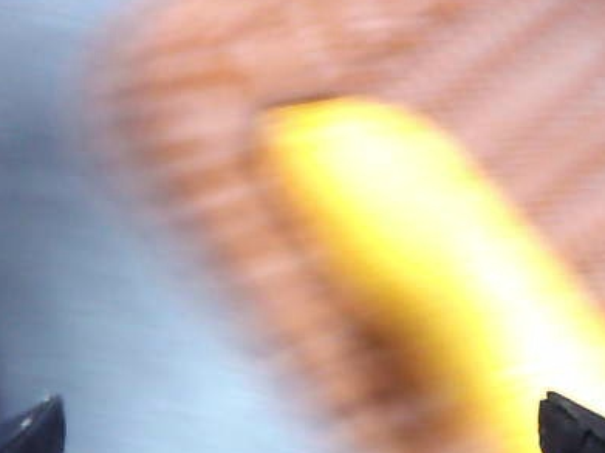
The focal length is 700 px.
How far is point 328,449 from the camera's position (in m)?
0.275

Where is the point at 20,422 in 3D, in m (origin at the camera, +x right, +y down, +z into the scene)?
(-0.047, 0.033, 0.115)

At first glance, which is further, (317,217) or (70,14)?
(70,14)

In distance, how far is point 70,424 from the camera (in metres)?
0.251

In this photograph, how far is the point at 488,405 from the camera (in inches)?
9.86

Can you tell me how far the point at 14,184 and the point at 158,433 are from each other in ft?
0.364

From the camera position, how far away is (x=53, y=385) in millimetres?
254

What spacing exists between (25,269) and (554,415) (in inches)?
8.14

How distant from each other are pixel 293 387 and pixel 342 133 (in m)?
0.102

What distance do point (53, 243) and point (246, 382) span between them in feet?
0.303

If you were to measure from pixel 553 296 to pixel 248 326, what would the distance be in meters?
0.117

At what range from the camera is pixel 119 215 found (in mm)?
282

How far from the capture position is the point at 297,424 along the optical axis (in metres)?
0.274

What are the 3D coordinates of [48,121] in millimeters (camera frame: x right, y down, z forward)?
(-102, -42, 287)

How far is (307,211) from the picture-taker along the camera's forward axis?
267mm

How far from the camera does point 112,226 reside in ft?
0.919

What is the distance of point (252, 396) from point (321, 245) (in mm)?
66

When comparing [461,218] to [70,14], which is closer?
[461,218]

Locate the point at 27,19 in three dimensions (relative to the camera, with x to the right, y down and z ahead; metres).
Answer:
(-0.114, -0.086, 0.300)

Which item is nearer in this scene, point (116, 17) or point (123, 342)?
point (123, 342)

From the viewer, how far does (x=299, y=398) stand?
0.278 meters
